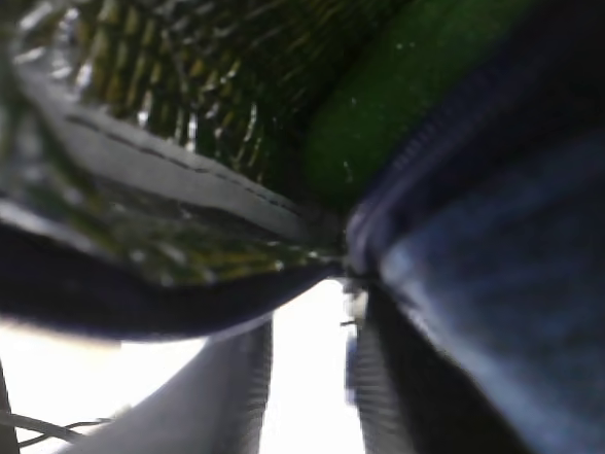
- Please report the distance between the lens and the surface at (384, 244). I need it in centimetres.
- 11.3 centimetres.
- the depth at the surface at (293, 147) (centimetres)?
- 11.8 centimetres.
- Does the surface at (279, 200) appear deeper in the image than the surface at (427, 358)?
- Yes.
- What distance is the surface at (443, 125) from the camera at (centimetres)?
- 10.5 centimetres.
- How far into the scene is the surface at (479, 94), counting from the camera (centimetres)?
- 10.2 centimetres.
